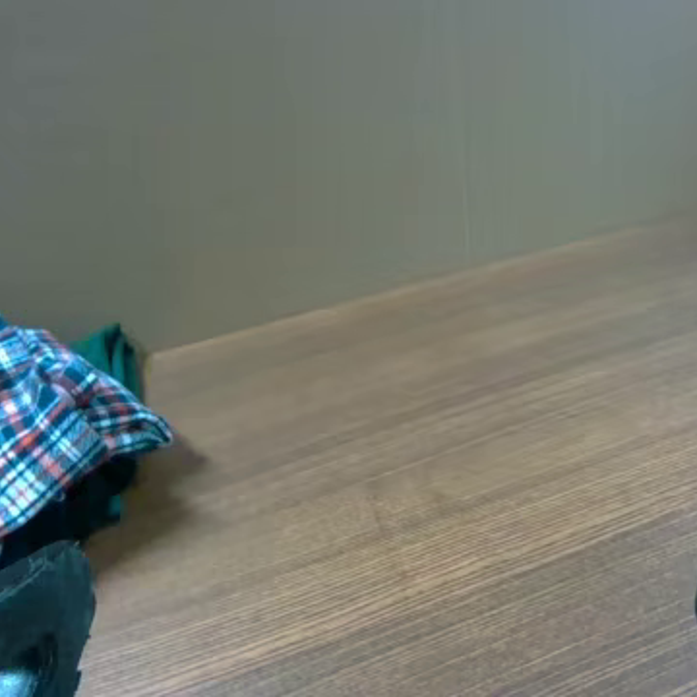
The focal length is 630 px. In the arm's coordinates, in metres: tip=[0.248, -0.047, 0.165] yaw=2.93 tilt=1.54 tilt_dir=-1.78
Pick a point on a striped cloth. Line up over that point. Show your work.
Striped cloth: pixel (53, 417)
Spot straight below the gripper: below the image
Error right in the image ≈ -0.203 m
Error up in the image ≈ 0.215 m
Image right, in the arm's axes = (cos(yaw), sin(yaw)) = (cos(2.93), sin(2.93)) = (-0.978, 0.210)
Image up, in the arm's axes = (-sin(yaw), cos(yaw)) = (-0.210, -0.978)
Move = error right × image right + error up × image up = -0.203 × (-0.978, 0.210) + 0.215 × (-0.210, -0.978) = (0.153, -0.253) m
New position = tip + move = (0.248, -0.047) + (0.153, -0.253) = (0.401, -0.300) m
Distance to move = √(0.153² + (-0.253)²) = 0.296 m
Already lined up (within 0.02 m)? 0.296 ≥ 0.02, so no
